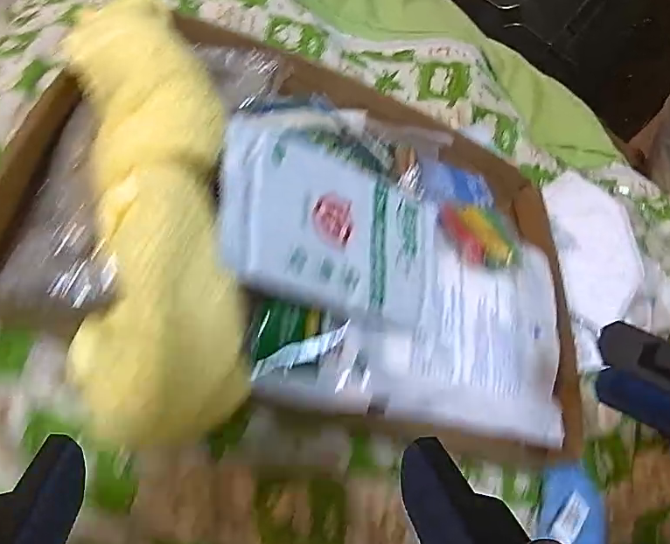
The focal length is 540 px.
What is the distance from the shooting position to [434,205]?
0.308m

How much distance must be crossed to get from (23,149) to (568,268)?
13.76 inches

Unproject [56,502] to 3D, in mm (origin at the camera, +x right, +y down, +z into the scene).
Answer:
(-51, 43, 83)

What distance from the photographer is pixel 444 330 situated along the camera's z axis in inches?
10.11

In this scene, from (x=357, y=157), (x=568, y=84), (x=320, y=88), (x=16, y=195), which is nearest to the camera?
(x=16, y=195)

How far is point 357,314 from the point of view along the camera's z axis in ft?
0.775

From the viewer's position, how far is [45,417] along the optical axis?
0.172m

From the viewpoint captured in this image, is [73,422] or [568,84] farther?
[568,84]

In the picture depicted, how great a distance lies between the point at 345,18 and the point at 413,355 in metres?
0.339

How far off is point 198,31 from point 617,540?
0.409 metres

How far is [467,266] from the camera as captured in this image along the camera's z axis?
0.281 metres

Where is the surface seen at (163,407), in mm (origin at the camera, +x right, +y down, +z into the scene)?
(-53, 42, 157)

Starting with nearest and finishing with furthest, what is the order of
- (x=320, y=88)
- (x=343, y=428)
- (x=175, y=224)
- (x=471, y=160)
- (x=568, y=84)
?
(x=175, y=224) → (x=343, y=428) → (x=320, y=88) → (x=471, y=160) → (x=568, y=84)

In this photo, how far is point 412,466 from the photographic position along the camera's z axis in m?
0.110

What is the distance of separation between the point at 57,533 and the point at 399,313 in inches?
7.24

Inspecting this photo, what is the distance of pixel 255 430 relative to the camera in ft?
0.718

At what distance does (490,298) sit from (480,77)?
0.772 ft

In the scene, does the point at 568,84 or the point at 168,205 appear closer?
the point at 168,205

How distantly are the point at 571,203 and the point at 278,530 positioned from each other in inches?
13.16

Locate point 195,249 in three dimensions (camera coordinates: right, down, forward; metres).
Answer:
(-0.046, -0.008, 0.174)

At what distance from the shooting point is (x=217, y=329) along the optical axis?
0.567 feet

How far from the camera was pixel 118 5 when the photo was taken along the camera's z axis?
0.214m

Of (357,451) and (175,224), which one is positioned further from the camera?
(357,451)
